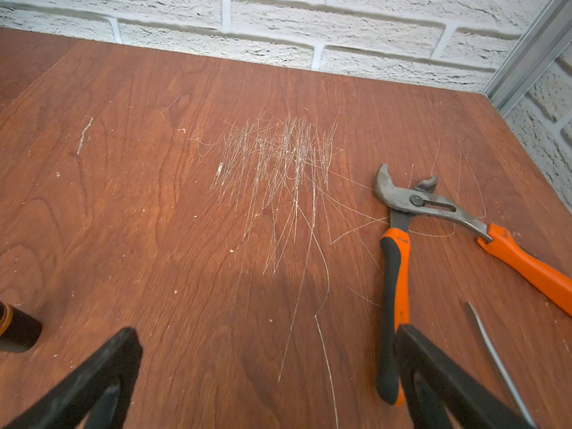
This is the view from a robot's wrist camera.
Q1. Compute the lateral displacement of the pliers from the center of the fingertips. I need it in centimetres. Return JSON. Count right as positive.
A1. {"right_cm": 11.4}

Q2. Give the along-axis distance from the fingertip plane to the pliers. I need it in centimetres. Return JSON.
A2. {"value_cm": 13.0}

